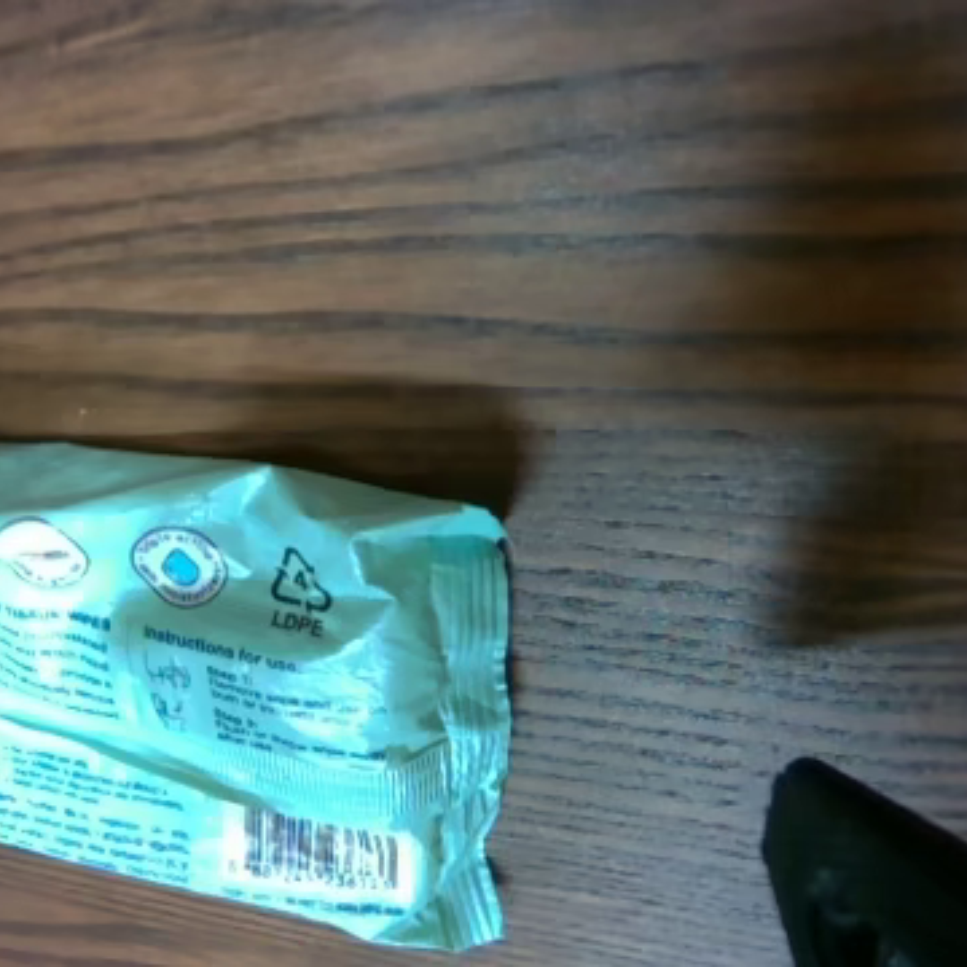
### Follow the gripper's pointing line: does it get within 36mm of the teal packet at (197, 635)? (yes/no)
yes

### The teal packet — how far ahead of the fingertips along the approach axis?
24mm

